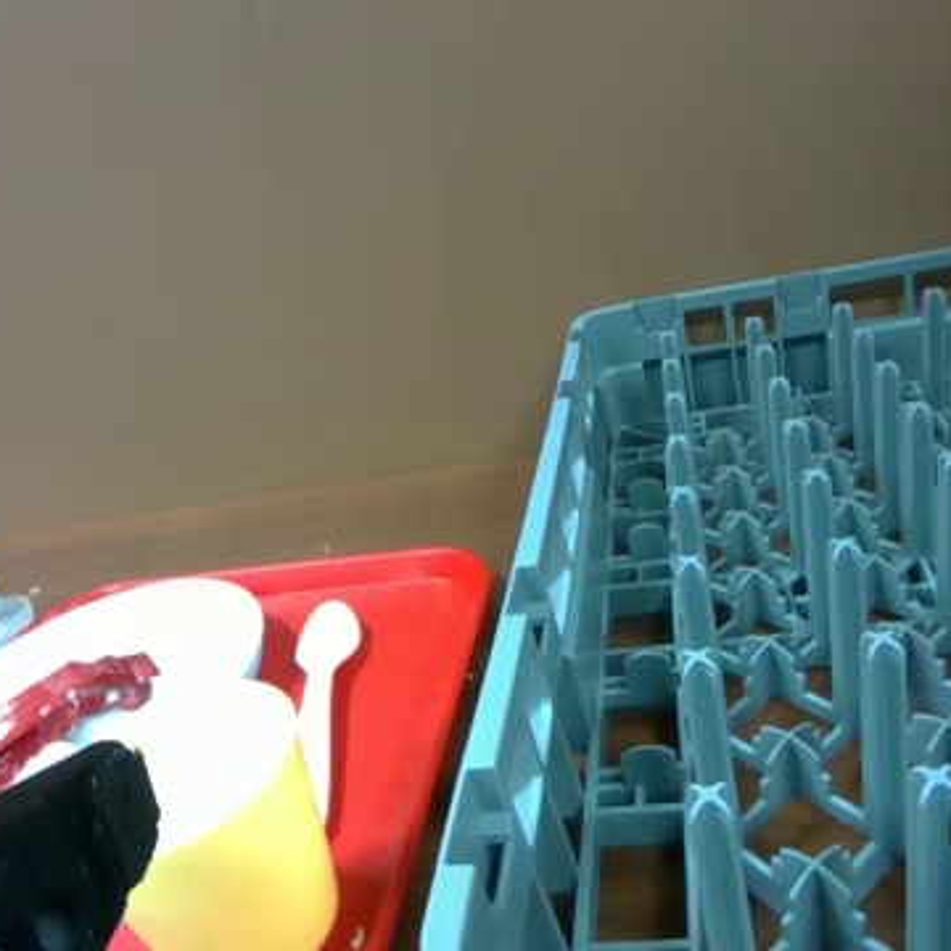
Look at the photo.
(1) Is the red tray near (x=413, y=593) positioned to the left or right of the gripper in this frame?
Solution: left
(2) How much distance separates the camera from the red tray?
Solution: approx. 19.2 inches
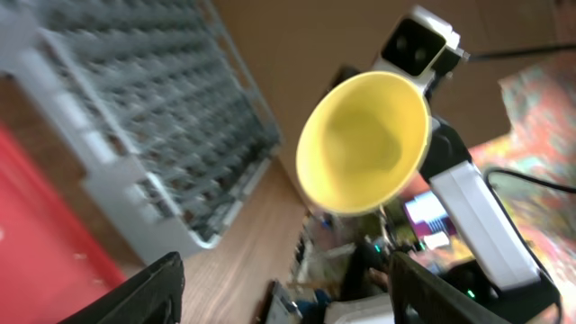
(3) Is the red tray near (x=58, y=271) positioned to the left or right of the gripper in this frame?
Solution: left
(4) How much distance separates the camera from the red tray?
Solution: approx. 12.7 inches
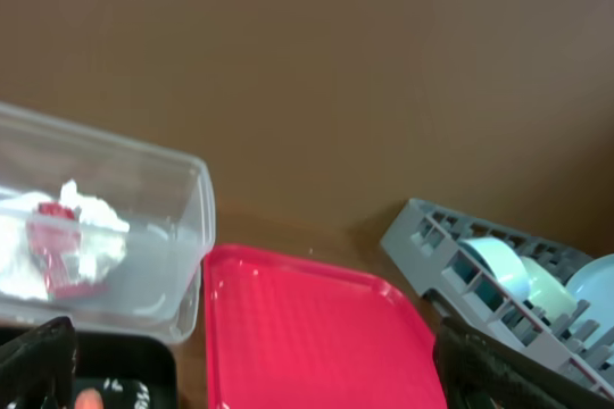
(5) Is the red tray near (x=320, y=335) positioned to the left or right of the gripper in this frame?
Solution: right
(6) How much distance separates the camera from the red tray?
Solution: approx. 16.3 inches
